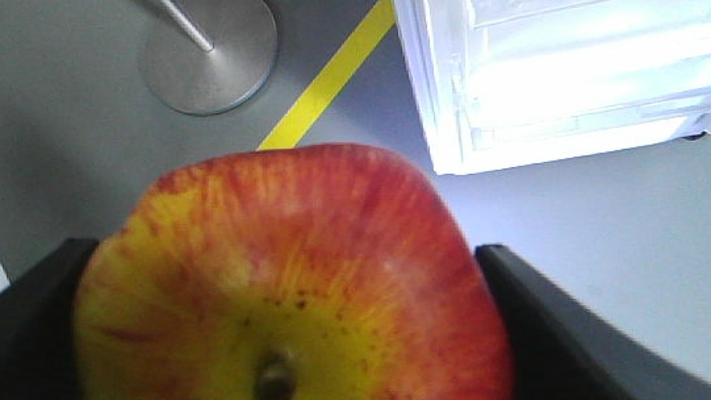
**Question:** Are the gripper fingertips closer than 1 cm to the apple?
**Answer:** No.

